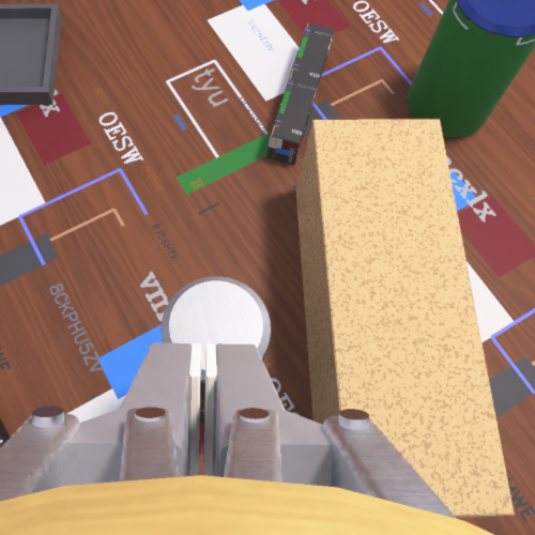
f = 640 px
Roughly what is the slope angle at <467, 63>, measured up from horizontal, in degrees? 90
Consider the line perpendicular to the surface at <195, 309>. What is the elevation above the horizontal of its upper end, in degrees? 90
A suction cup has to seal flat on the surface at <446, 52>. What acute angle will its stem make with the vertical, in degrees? 90
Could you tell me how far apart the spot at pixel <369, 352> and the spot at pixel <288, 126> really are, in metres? 0.199
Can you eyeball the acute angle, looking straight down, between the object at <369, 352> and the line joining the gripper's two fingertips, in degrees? 89
